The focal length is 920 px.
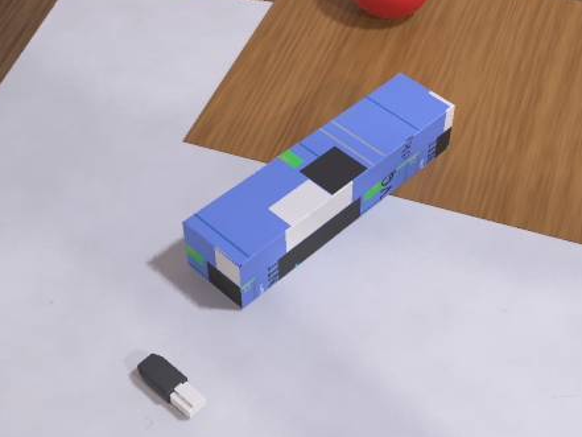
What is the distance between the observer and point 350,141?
22.47 inches

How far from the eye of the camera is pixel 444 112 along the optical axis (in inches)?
23.19

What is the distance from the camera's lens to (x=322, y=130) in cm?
57.8

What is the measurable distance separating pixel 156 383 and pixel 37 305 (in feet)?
0.31

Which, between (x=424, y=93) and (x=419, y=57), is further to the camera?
(x=419, y=57)

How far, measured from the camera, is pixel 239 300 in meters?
0.53

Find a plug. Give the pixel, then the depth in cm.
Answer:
(170, 384), 49.1 cm

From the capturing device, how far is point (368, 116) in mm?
586

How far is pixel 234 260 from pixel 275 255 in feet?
0.10

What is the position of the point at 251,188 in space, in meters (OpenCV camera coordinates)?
(-0.023, -0.018, 0.545)

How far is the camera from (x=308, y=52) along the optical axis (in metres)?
0.69

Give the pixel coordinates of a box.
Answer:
(316,189)

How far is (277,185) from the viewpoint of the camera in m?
0.55

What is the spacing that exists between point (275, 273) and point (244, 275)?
1.17 inches

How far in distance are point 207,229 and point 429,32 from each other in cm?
28.5

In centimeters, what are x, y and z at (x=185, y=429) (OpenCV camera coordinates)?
(-5.4, 11.0, 48.6)

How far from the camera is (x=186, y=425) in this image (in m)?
0.49
